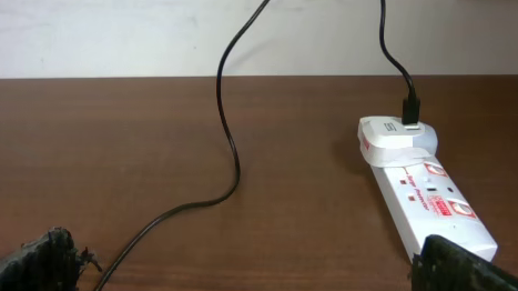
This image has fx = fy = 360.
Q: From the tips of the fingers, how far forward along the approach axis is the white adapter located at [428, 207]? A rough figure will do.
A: 18cm
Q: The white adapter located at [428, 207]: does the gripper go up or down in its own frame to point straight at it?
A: down
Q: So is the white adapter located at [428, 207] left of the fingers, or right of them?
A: right
